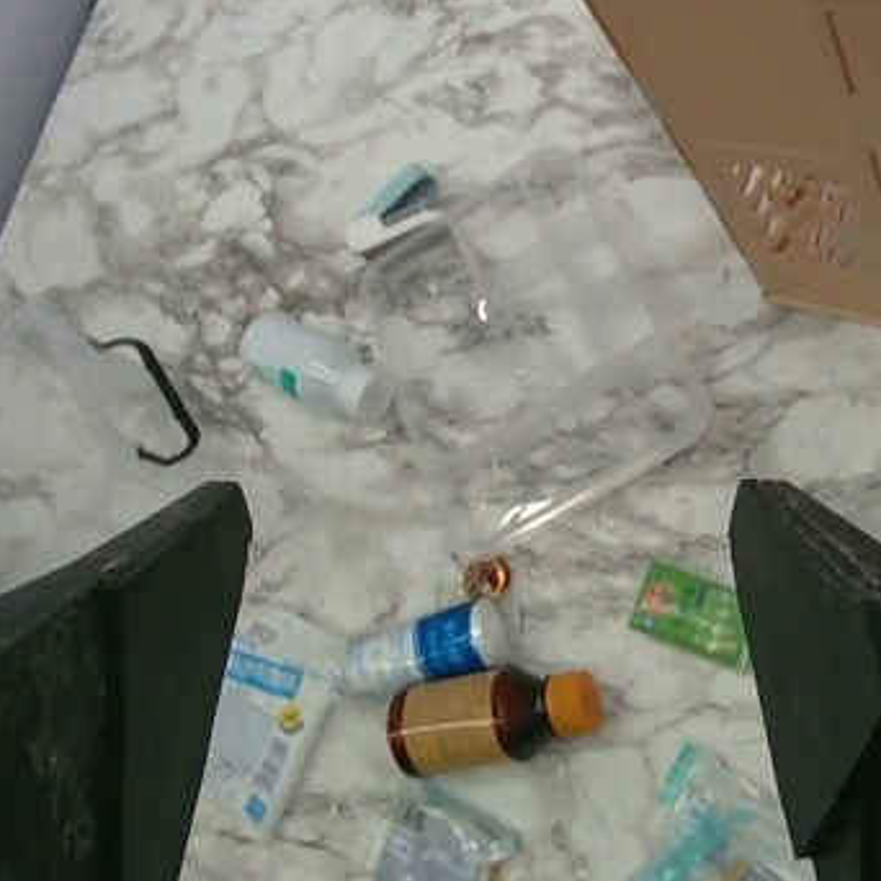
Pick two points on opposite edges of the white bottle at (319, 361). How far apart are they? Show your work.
Real size ≈ 4.0 cm
Edges: (301, 399), (332, 337)
Apparent size = √((332 - 301)² + (399 - 337)²) = 69 px
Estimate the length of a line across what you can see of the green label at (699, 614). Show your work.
Real size ≈ 3.1 cm
Edges: (687, 647), (711, 582)
Apparent size = √((711 - 687)² + (647 - 582)²) = 69 px
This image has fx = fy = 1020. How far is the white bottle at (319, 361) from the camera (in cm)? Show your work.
Distance = focal length · real size / apparent size = 1020 · 4.0 / 69 = 59.1 cm
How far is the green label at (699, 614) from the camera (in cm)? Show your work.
Distance = focal length · real size / apparent size = 1020 · 3.1 / 69 = 45.8 cm
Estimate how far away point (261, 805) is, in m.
0.537
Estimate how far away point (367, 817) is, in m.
0.524
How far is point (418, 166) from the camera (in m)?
0.641
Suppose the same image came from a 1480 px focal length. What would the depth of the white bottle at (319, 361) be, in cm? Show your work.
Distance = focal length · real size / apparent size = 1480 · 4.0 / 69 = 85.8 cm
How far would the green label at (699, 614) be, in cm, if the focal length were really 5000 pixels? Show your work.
Distance = focal length · real size / apparent size = 5000 · 3.1 / 69 = 224.6 cm
